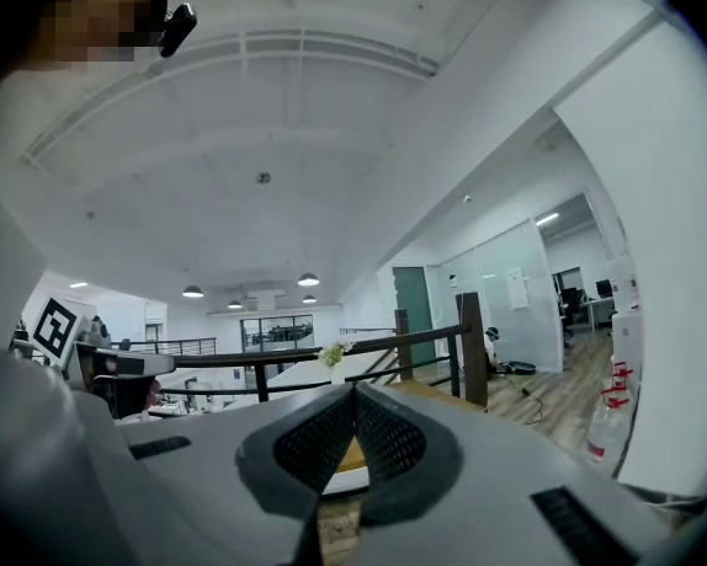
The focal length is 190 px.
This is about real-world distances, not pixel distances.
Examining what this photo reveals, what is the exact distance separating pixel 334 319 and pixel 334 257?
3013 mm

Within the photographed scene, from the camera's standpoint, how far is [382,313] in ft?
12.457

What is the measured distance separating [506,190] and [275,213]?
415.4cm

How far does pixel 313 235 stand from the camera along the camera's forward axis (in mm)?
4397

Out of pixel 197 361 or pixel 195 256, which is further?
pixel 195 256

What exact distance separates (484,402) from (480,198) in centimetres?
327.0

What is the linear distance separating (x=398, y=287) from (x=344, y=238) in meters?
1.883

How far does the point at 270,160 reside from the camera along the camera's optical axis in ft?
7.601

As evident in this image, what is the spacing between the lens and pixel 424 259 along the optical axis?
4.210 metres

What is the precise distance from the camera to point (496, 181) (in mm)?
2459

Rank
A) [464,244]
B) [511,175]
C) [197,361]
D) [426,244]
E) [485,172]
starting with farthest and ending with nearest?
[426,244] → [464,244] → [511,175] → [485,172] → [197,361]

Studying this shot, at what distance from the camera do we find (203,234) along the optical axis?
11.326 ft

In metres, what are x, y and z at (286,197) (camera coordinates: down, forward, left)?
(-1.547, 3.120, 1.208)

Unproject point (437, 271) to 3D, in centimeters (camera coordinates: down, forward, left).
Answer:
(-29.2, 424.0, -202.2)

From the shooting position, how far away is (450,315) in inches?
151.30

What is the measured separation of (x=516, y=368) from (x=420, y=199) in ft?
9.145

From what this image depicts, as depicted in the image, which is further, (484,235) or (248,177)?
(484,235)

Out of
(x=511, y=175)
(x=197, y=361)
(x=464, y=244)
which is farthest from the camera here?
(x=464, y=244)

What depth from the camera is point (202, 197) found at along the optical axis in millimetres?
2575

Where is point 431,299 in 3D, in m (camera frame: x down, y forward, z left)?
(0.371, 4.031, -1.778)

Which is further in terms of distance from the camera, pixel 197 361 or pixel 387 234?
pixel 387 234

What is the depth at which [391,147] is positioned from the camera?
2256mm

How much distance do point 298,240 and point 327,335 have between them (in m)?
4.278
